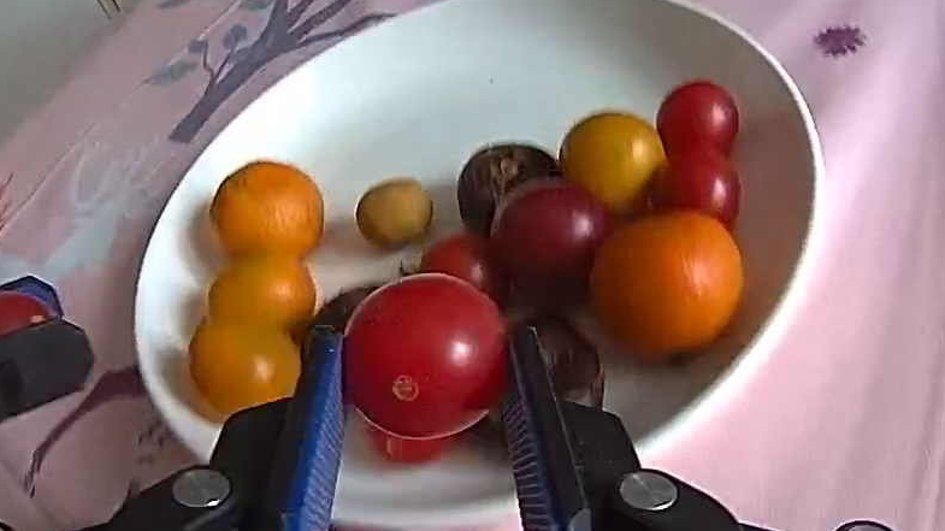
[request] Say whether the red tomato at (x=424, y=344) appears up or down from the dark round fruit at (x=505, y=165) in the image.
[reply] down
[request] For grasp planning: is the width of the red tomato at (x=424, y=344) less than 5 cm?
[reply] yes
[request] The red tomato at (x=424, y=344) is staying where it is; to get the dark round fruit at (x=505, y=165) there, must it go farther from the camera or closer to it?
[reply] closer
